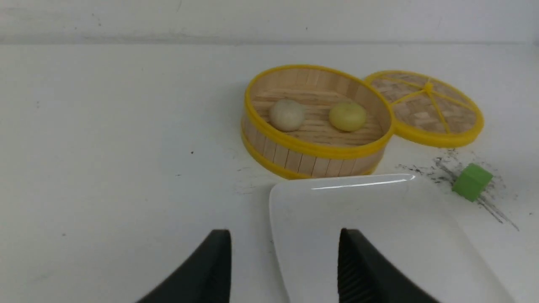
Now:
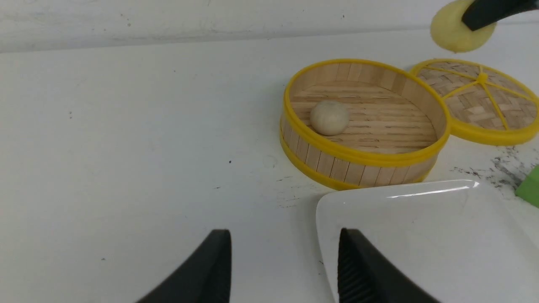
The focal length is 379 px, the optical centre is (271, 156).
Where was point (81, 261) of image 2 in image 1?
[41, 237]
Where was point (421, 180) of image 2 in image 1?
[367, 173]
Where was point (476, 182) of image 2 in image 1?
[414, 176]
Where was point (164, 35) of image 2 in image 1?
[135, 36]
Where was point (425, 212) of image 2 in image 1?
[370, 201]
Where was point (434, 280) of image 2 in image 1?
hidden
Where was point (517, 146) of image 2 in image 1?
[457, 148]
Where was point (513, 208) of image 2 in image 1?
[449, 200]
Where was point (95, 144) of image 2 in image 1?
[60, 133]
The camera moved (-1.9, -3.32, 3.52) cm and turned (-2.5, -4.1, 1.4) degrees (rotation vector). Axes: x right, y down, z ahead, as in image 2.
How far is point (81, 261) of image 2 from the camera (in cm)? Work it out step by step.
In image 1: (41, 237)
Lens distortion: small
With the camera's turn undone = (41, 237) rotated by (2.5, 4.1, -1.4) degrees = (80, 222)
Shift in y = 222 − 261 = -39 px
Pixels from centre = 222 − 156 = 66 px
Depth = (focal length × move down − pixels from centre × move ahead) / shift = (379 × (-3.32) − 66 × 3.52) / (-39) = (-1258.28 − 232.32) / (-39) = -1490.6 / (-39) = 38.2 cm
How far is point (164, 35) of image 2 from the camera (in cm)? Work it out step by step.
In image 1: (135, 36)
Lens distortion: small
With the camera's turn undone = (135, 36) rotated by (2.5, 4.1, -1.4) degrees = (160, 24)
Shift in y = 24 − 35 = -11 px
Pixels from centre = 24 − 156 = -132 px
Depth = (focal length × move down − pixels from centre × move ahead) / shift = (379 × (-3.32) − (-132) × 3.52) / (-11) = (-1258.28 − (-464.64)) / (-11) = -793.64 / (-11) = 72.1 cm
